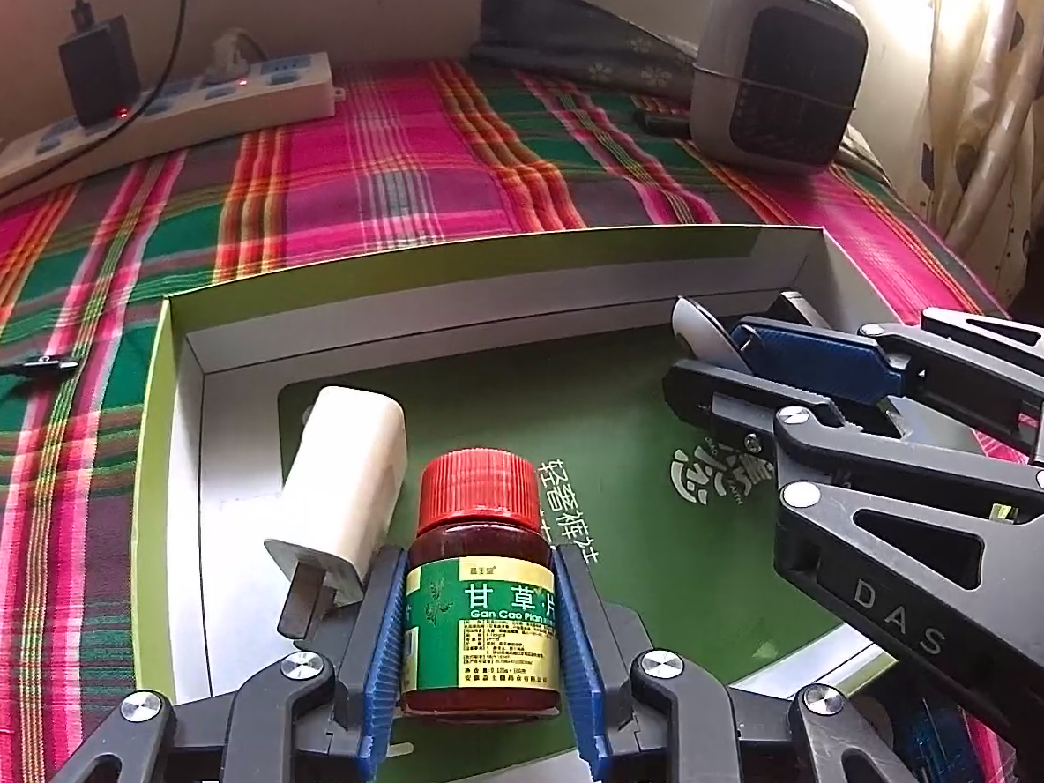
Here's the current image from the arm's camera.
> How far is the red-capped bottle at column 478, row 615 away from the power strip at column 287, row 90?
roughly 31.0 cm
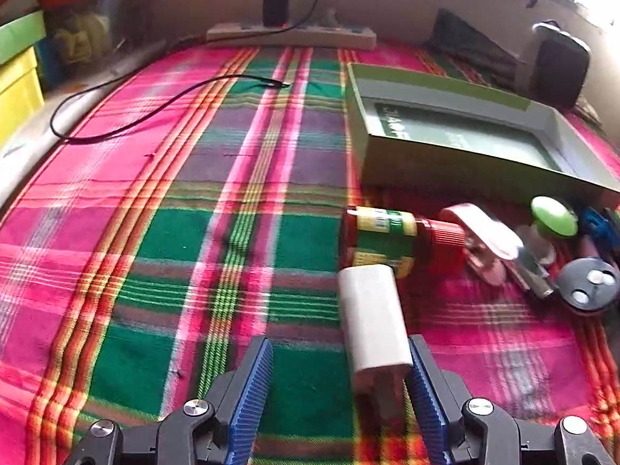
> How far is the white rectangular plastic charger block at column 373, row 323 away from the white power strip at column 225, row 33?
roughly 48.4 cm
